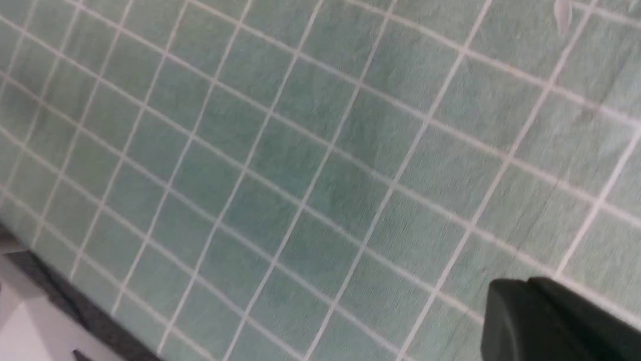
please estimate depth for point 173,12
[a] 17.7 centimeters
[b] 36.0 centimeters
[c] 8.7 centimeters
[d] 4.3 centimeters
b
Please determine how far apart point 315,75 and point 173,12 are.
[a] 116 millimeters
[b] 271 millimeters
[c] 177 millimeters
a
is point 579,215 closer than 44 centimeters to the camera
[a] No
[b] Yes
b
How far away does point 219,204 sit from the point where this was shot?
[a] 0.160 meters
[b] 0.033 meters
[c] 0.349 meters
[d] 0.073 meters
c
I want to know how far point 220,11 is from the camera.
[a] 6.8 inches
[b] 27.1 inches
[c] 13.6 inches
c
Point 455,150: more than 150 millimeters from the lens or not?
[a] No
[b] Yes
b
